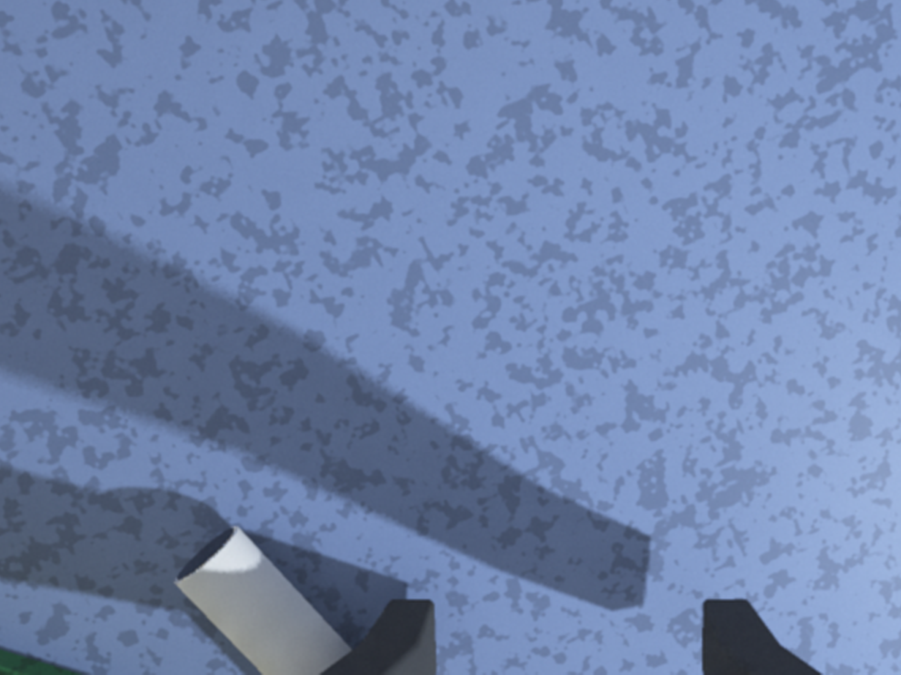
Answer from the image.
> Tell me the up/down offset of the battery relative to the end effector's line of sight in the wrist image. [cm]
up 1.3 cm
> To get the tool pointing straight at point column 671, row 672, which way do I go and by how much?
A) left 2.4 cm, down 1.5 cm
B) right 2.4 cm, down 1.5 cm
B
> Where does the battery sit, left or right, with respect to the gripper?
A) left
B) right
A
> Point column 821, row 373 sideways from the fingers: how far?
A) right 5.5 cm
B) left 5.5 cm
A
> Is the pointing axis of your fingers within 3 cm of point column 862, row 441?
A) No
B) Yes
A
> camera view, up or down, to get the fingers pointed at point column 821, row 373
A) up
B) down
A
